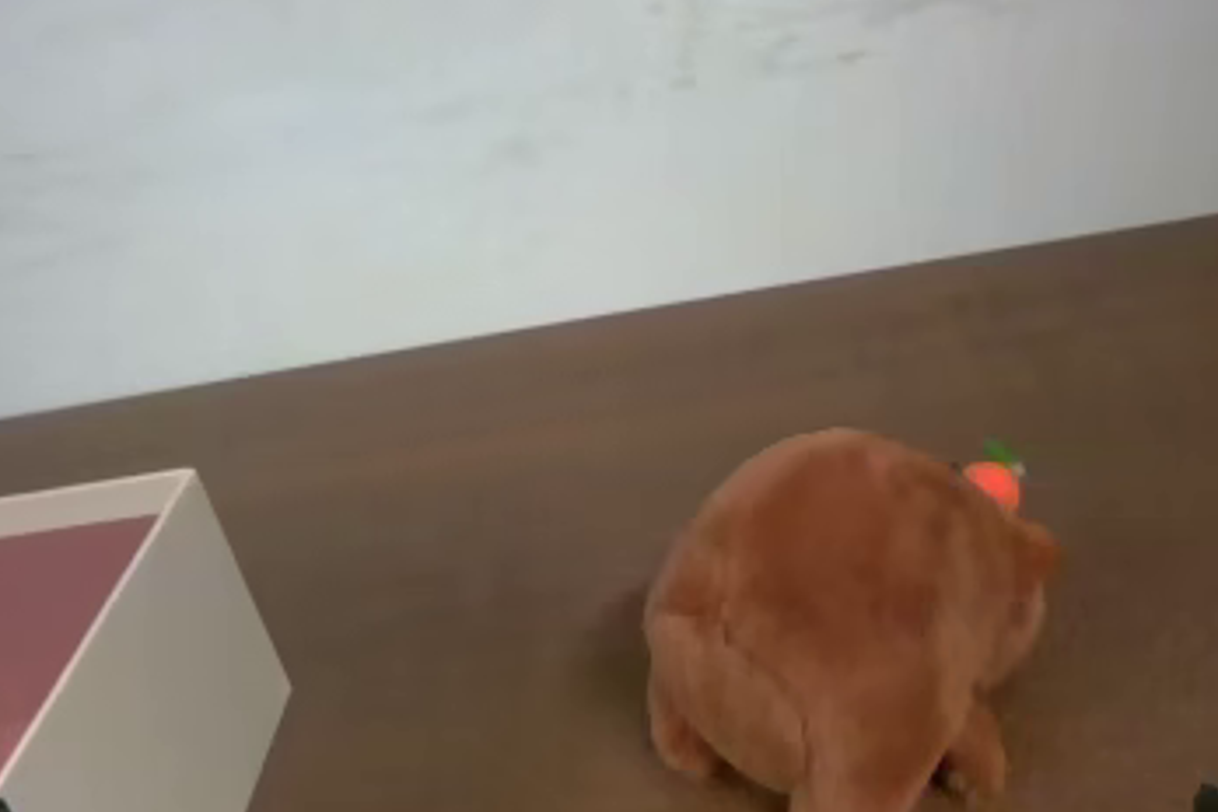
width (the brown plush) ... 9.9 centimetres
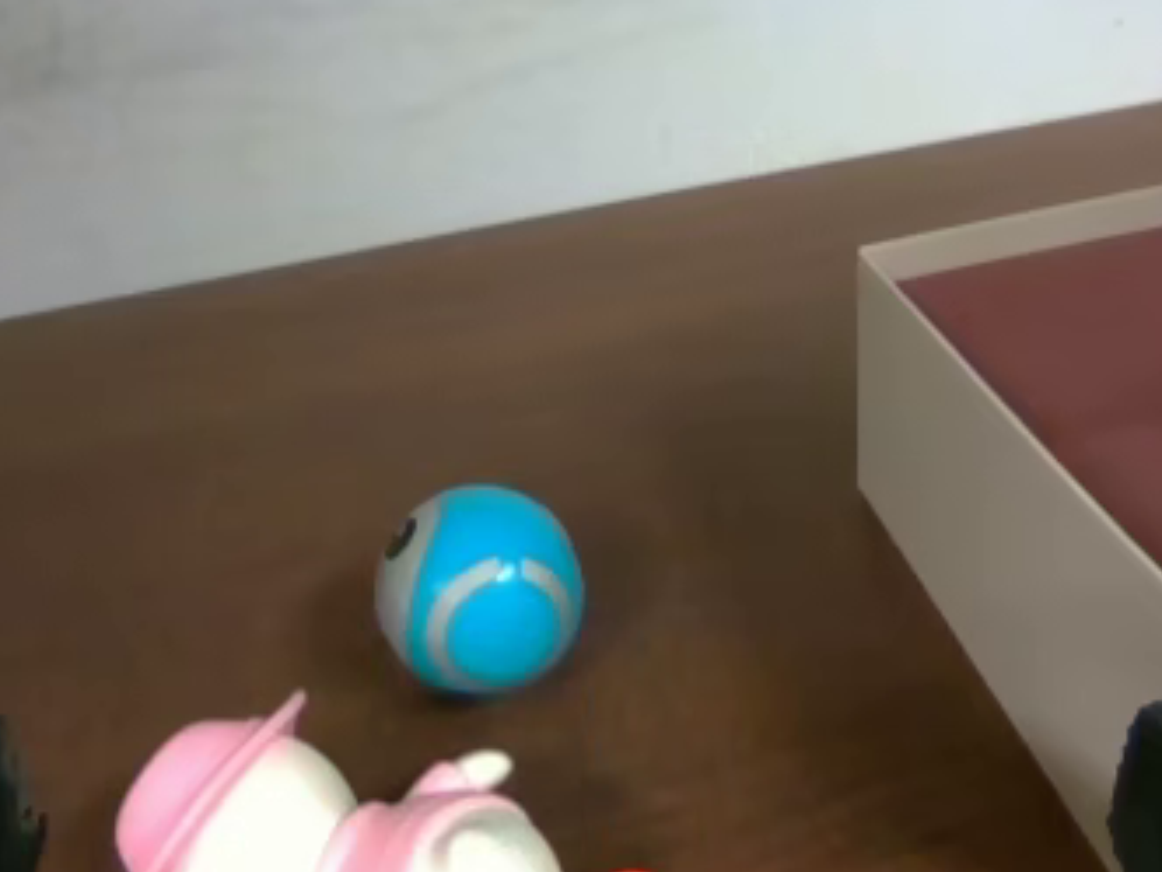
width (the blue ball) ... 5.6 centimetres
